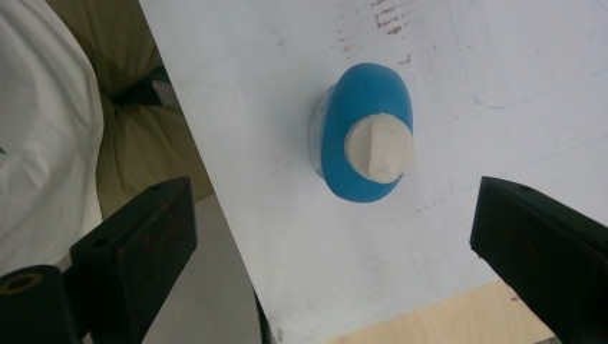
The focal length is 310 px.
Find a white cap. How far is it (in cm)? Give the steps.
Pixel: (379, 138)
Edge pixels: (352, 126), (404, 166)
Apparent size = √((404 − 352)² + (166 − 126)²) = 66 px
Actual size ≈ 3.1 cm
Distance = focal length × actual size / apparent size = 310 × 3.1 / 66 = 14.6 cm
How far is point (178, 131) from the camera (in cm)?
45.1
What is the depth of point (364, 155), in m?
0.146
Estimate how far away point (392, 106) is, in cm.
16.7
